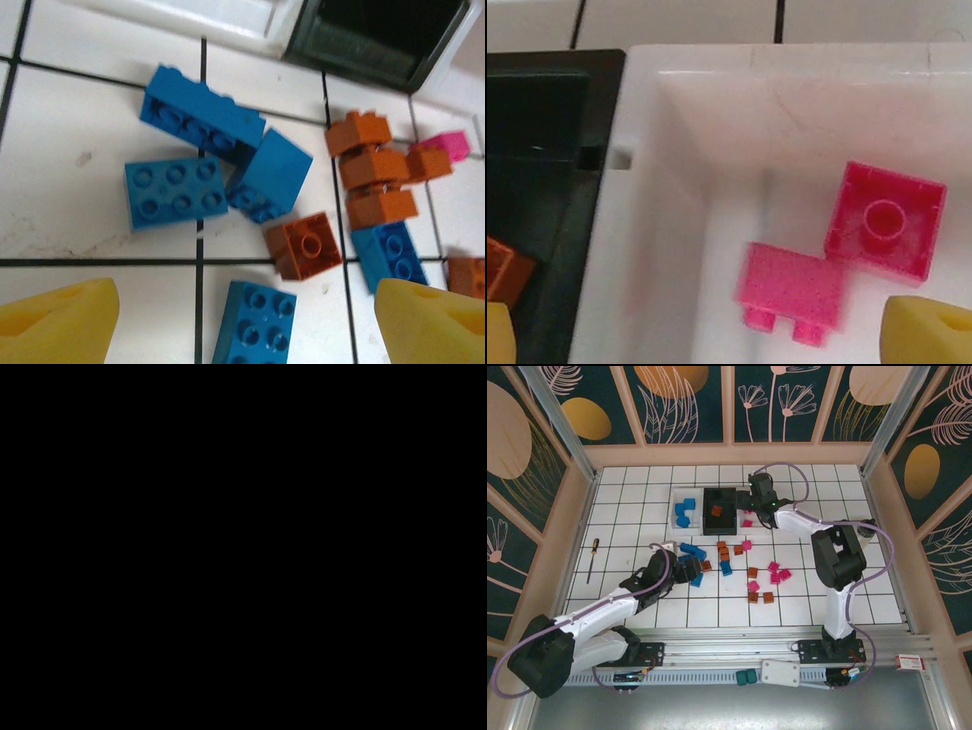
[request] teleop check: sideways distance from claw to the white bin at column 710, row 125?
[reply] right by 0.007 m
[request] Determine the axial distance between the fingertips and the white bin at column 710, row 125.
[reply] 0.088 m
